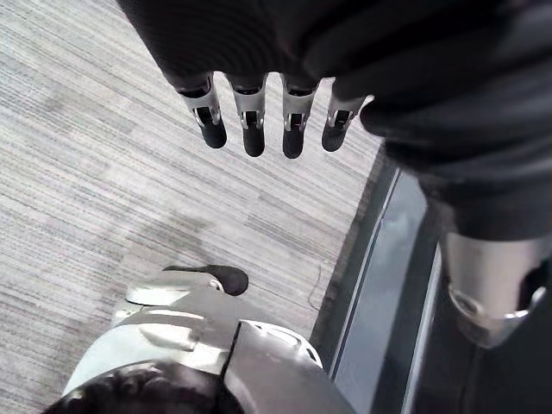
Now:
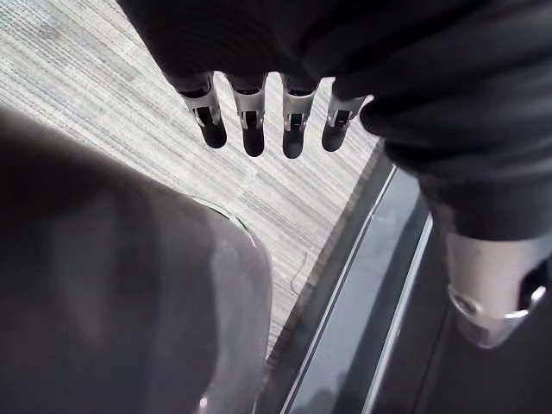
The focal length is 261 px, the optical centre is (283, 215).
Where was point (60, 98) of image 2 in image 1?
[70, 162]
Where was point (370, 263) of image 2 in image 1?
[385, 271]
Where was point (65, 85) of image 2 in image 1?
[73, 149]
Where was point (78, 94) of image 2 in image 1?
[85, 155]
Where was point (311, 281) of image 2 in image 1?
[330, 295]
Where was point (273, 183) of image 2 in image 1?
[277, 202]
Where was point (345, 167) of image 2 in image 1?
[350, 174]
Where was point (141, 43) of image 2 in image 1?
[133, 97]
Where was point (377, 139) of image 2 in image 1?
[380, 139]
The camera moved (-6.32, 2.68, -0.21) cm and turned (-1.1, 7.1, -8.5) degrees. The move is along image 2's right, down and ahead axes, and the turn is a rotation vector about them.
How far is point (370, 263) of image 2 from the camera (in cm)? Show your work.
In image 1: (385, 271)
Lens distortion: small
Corrected for the turn = (385, 271) rotated by (1.1, -7.1, 8.5) degrees = (341, 275)
Shift in x = 341 - 370 = -29 px
Pixels from centre = 341 - 283 = 58 px
Depth = (focal length * move right - pixels from centre * move ahead) / shift = (261 * (-6.32) - 58 * (-0.21)) / (-29) = (-1649.52 - (-12.18)) / (-29) = -1637.34 / (-29) = 56.5 cm
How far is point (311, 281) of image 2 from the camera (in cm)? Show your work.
In image 1: (330, 295)
Lens distortion: small
Corrected for the turn = (330, 295) rotated by (1.1, -7.1, 8.5) degrees = (285, 292)
Shift in x = 285 - 311 = -26 px
Pixels from centre = 285 - 283 = 2 px
Depth = (focal length * move right - pixels from centre * move ahead) / shift = (261 * (-6.32) - 2 * (-0.21)) / (-26) = (-1649.52 - (-0.42)) / (-26) = -1649.1 / (-26) = 63.4 cm
